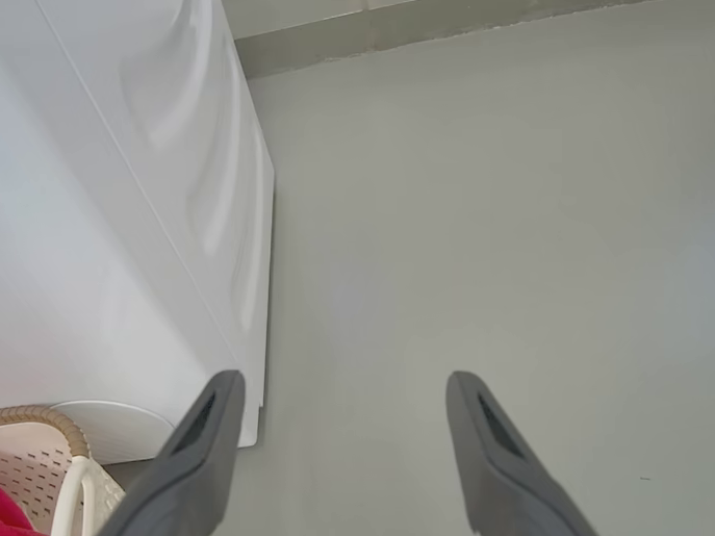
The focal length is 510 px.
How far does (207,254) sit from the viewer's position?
1.211 ft

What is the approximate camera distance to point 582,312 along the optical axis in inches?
18.56

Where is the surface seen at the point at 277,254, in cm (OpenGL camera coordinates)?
(-9.3, 1.6, -59.3)

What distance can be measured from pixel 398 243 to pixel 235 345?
0.785 ft

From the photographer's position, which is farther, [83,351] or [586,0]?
[586,0]

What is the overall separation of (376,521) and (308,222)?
0.356 metres

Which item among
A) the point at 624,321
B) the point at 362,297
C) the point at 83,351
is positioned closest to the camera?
the point at 83,351

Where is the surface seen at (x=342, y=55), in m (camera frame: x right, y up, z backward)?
(-0.025, 0.347, -0.857)

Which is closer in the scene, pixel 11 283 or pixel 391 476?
pixel 11 283

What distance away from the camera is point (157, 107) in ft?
1.032

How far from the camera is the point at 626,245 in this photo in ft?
1.677

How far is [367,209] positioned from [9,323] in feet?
1.343

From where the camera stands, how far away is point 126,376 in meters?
0.326

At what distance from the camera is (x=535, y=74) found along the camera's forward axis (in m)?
0.725

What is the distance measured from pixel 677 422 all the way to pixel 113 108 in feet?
1.439

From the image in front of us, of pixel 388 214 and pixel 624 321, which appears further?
pixel 388 214

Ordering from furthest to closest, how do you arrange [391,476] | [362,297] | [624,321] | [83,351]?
[362,297]
[624,321]
[391,476]
[83,351]

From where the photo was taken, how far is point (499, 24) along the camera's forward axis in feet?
2.739

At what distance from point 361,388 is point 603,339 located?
0.213 metres

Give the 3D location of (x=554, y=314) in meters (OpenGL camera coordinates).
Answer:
(0.179, -0.043, -0.475)

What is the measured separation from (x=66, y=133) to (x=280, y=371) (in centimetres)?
31.9

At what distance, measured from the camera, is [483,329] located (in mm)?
475

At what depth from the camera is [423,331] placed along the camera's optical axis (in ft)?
1.587
